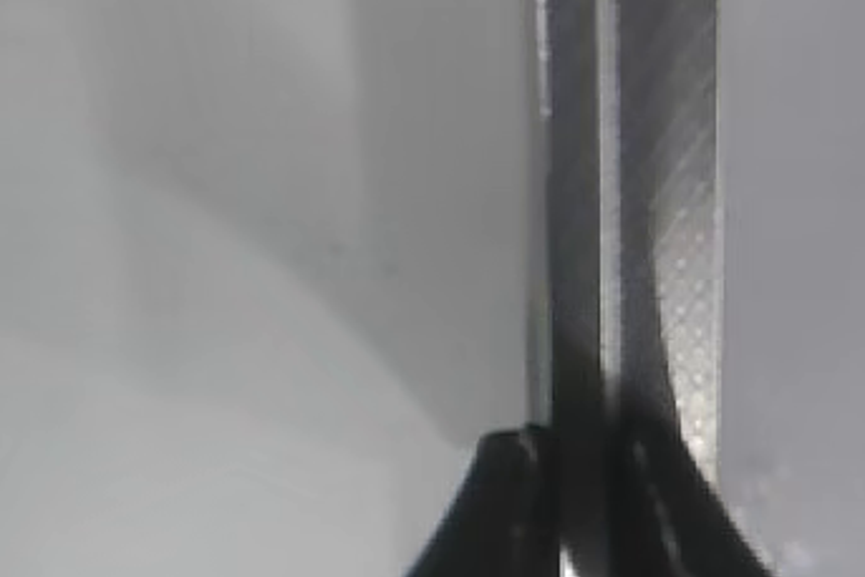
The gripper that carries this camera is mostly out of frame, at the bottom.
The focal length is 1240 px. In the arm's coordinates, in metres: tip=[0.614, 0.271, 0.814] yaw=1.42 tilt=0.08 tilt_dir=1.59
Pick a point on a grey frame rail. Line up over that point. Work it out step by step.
Grey frame rail: at (636, 11)
Spot straight below the gripper: (581, 521)
Offset right in the picture ≈ 0.004 m
Offset up in the picture ≈ 0.053 m
Picture right, in the arm's axes = (cos(yaw), sin(yaw)) = (cos(1.42), sin(1.42)) = (0.150, 0.989)
Picture up, in the arm's axes = (-sin(yaw), cos(yaw)) = (-0.989, 0.150)
Move = offset right × picture right + offset up × picture up = 0.004 × (0.150, 0.989) + 0.053 × (-0.989, 0.150) = (-0.052, 0.012) m
New position = tip + move = (0.614, 0.271) + (-0.052, 0.012) = (0.562, 0.283) m
Length of the move = √((-0.052)² + 0.012²) = 0.053 m
Lined up before moving (within 0.02 m)? 0.053 ≥ 0.02, so no
